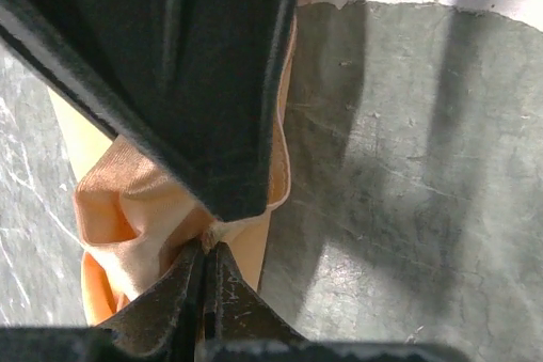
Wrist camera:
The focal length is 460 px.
**how far away is the cloth at column 141, row 216 from the camera in this shot
A) 4.9 inches B) 9.7 inches**
A) 4.9 inches

**The cloth at column 141, row 216 sits on which side of the fingers, left or right?
A) right B) left**
B) left

